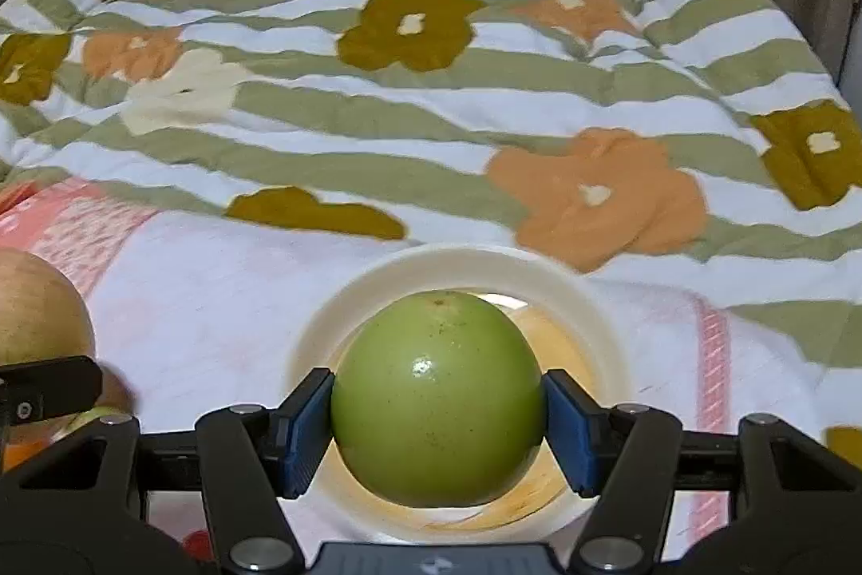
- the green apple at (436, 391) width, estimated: 5 cm.
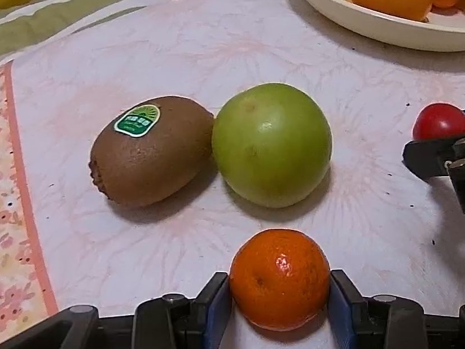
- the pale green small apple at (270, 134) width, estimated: 5 cm.
